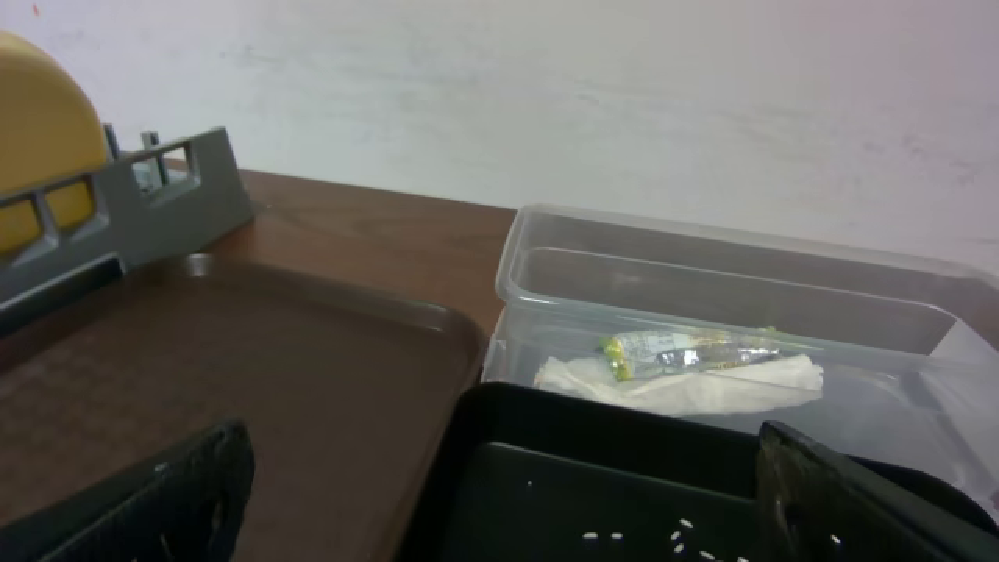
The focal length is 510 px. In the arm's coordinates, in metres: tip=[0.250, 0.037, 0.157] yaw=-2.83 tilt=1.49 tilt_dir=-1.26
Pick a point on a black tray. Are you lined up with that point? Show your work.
Black tray: pixel (573, 478)
Spot straight below the gripper: below the image
Offset right in the image: about 0.052 m
Offset up in the image: about 0.135 m
Image right, in the arm's axes = (cos(yaw), sin(yaw)) = (cos(-2.83), sin(-2.83)) = (-0.952, -0.307)
Image up, in the arm's axes = (-sin(yaw), cos(yaw)) = (0.307, -0.952)
Move = offset right * image right + offset up * image up = 0.052 * (-0.952, -0.307) + 0.135 * (0.307, -0.952) = (-0.008, -0.144) m
Target = tip + move = (0.250, 0.037) + (-0.008, -0.144) = (0.242, -0.107) m
Distance to move = sqrt((-0.008)^2 + (-0.144)^2) = 0.144 m
Lined up (within 0.02 m)? 0.144 >= 0.02, so no
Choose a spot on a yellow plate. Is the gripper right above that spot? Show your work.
Yellow plate: pixel (50, 124)
Spot straight below the gripper: below the image
Offset right in the image: about -0.298 m
Offset up in the image: about 0.275 m
Image right, in the arm's axes = (cos(yaw), sin(yaw)) = (cos(-2.83), sin(-2.83)) = (-0.952, -0.307)
Image up, in the arm's axes = (-sin(yaw), cos(yaw)) = (0.307, -0.952)
Move = offset right * image right + offset up * image up = -0.298 * (-0.952, -0.307) + 0.275 * (0.307, -0.952) = (0.368, -0.170) m
Target = tip + move = (0.250, 0.037) + (0.368, -0.170) = (0.618, -0.133) m
Distance to move = sqrt(0.368^2 + (-0.170)^2) = 0.405 m
Lined up (within 0.02 m)? 0.405 >= 0.02, so no
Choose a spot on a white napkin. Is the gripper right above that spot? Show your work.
White napkin: pixel (771, 384)
Spot straight below the gripper: below the image
Offset right in the image: about 0.191 m
Offset up in the image: about 0.196 m
Image right, in the arm's axes = (cos(yaw), sin(yaw)) = (cos(-2.83), sin(-2.83)) = (-0.952, -0.307)
Image up, in the arm's axes = (-sin(yaw), cos(yaw)) = (0.307, -0.952)
Move = offset right * image right + offset up * image up = 0.191 * (-0.952, -0.307) + 0.196 * (0.307, -0.952) = (-0.122, -0.245) m
Target = tip + move = (0.250, 0.037) + (-0.122, -0.245) = (0.128, -0.208) m
Distance to move = sqrt((-0.122)^2 + (-0.245)^2) = 0.274 m
Lined up (within 0.02 m)? 0.274 >= 0.02, so no
